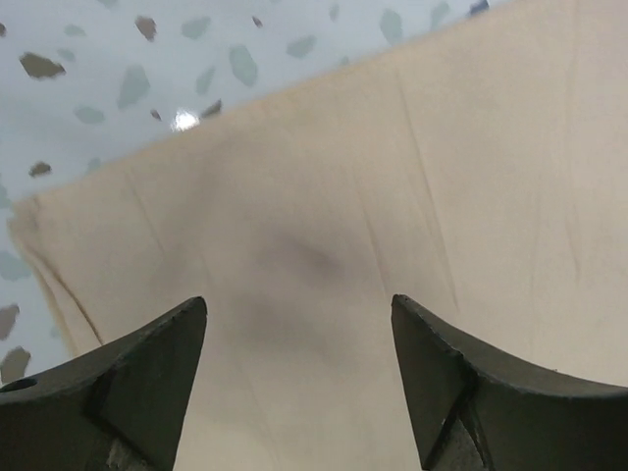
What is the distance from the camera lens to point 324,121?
7.40 inches

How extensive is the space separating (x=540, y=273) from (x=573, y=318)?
3.4 cm

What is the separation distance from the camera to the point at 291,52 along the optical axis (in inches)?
7.21

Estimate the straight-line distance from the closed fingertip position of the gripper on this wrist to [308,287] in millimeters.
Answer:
47

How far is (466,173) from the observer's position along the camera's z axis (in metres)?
0.196

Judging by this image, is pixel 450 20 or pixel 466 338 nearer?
pixel 466 338

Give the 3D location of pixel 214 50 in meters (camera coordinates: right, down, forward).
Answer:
(-0.050, -0.089, 0.180)

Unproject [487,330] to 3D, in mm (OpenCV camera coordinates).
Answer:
(90, 50, 206)

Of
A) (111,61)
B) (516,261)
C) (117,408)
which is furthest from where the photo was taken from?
(516,261)

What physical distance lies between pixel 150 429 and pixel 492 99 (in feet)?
0.663

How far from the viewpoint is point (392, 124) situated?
0.625 ft

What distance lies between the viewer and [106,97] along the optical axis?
0.587ft

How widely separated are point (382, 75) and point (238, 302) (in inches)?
5.27

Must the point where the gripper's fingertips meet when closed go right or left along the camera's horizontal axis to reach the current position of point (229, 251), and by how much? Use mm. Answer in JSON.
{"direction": "left", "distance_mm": 37}

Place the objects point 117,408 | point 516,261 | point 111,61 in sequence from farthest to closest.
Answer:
point 516,261 > point 111,61 > point 117,408

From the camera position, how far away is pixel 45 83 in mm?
176

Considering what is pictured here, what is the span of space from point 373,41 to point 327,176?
0.227ft

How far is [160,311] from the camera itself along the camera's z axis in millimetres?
191

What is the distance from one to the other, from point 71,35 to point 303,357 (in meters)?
0.190

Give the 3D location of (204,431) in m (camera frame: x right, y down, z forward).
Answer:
(-0.061, 0.101, 0.199)

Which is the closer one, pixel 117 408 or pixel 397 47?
pixel 117 408

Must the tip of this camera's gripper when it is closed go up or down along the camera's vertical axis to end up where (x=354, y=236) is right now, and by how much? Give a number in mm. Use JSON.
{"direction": "up", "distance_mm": 25}

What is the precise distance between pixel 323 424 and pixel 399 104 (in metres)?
0.171

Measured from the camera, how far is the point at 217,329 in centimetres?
19.4

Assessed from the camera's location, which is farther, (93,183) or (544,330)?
(544,330)

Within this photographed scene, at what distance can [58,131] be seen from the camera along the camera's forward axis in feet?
0.586

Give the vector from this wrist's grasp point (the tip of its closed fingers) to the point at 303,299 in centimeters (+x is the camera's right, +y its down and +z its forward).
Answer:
(0.0, 0.7, 4.8)
